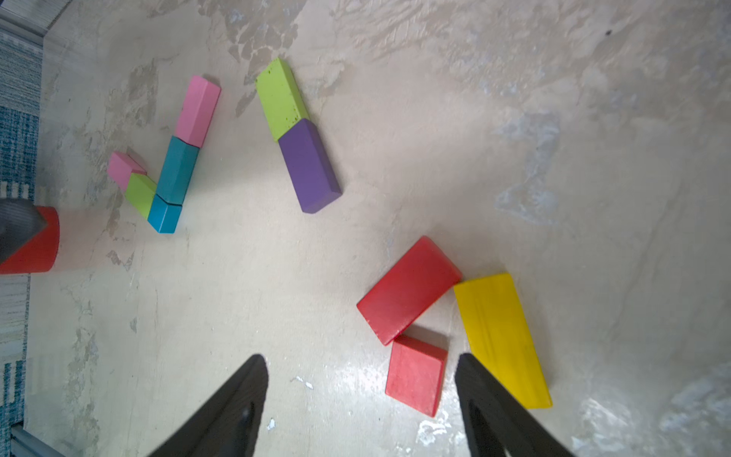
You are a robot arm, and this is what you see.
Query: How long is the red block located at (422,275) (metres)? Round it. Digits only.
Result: 0.06
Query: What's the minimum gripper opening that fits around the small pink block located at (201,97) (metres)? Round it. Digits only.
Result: 0.03
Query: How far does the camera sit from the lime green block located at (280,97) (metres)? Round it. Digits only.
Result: 0.21
